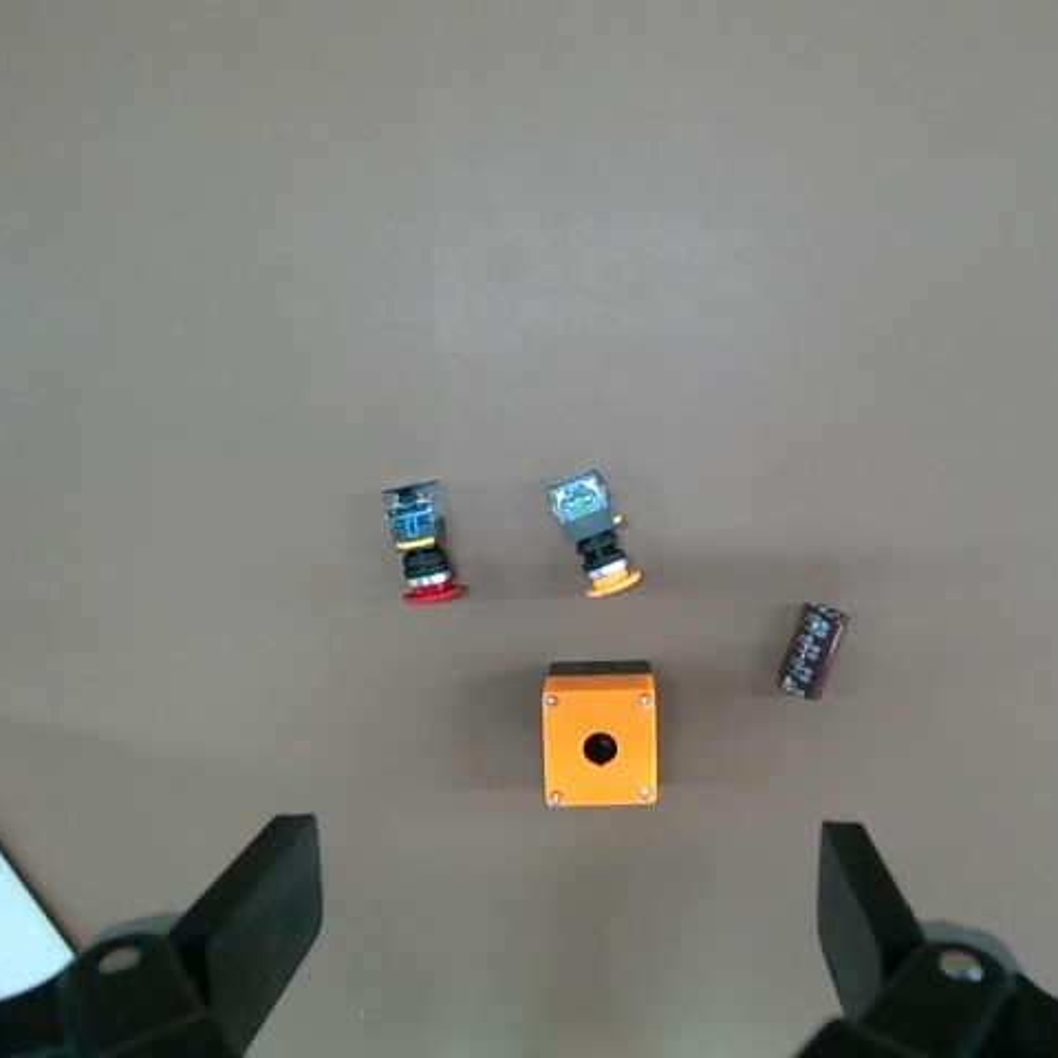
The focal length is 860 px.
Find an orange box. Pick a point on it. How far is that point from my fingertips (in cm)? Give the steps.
Where the fingertips would meet: at (577, 842), depth ≈ 16.4 cm
Orange box: at (596, 704), depth ≈ 54.3 cm
Forward = object depth - fingertip depth = 54.3 - 16.4 = 37.9 cm
Right of the fingertips ≈ -1.3 cm
Down from the fingertips ≈ 5.0 cm
Straight-line distance = √(forward² + right² + down²) = √(37.9² + (-1.3)² + 5.0²) = 38.3 cm
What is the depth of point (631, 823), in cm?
62.3
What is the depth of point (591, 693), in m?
0.543
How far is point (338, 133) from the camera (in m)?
0.540
